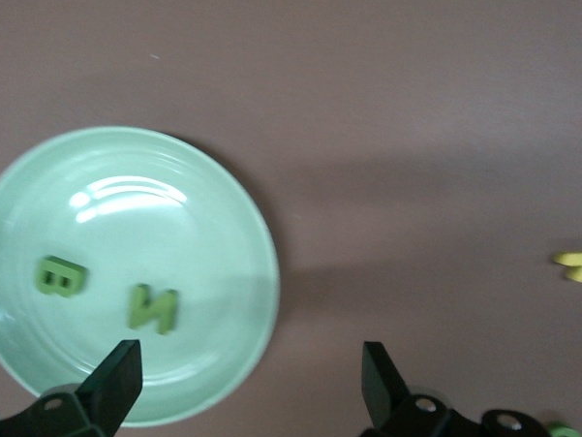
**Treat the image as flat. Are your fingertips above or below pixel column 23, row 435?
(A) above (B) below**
(A)

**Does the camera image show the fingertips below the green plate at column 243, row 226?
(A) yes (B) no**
(A)

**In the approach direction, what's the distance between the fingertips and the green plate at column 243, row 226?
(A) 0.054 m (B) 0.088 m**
(B)

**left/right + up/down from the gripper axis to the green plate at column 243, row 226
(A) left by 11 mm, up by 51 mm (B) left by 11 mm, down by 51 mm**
(A)

